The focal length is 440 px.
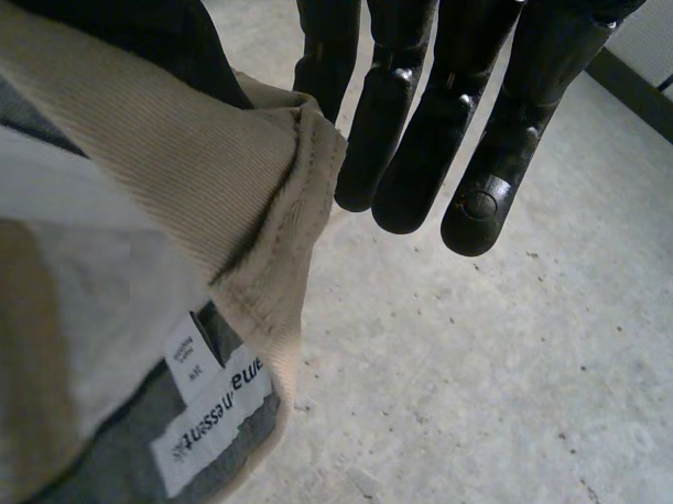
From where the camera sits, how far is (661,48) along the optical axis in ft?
3.755

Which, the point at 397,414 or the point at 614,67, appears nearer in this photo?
the point at 397,414

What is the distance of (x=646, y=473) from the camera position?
0.647m

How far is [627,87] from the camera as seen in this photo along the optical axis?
1.206 m

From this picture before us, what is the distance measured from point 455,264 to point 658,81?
3.092 feet

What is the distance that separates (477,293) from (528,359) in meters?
0.128

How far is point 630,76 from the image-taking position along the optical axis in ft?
3.923

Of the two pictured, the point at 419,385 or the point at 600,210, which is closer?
the point at 419,385

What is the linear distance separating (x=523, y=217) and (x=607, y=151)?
404 mm

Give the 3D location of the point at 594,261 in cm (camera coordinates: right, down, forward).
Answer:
(50.5, 1.8, 84.3)

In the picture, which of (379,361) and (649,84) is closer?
(379,361)

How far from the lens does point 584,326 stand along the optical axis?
755 mm

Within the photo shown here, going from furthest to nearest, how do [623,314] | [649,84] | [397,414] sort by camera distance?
[649,84] → [623,314] → [397,414]

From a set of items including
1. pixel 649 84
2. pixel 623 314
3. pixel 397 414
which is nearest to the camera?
pixel 397 414

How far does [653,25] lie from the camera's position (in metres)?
1.139

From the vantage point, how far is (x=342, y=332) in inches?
24.46

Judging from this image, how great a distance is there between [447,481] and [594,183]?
750 millimetres

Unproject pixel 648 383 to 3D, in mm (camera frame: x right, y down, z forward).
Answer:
(529, 224, 733)

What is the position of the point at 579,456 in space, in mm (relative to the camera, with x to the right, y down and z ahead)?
(355, 298, 631)

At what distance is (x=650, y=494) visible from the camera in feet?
2.071

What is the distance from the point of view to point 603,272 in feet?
2.737

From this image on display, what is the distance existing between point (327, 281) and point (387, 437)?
230mm

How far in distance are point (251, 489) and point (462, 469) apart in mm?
275
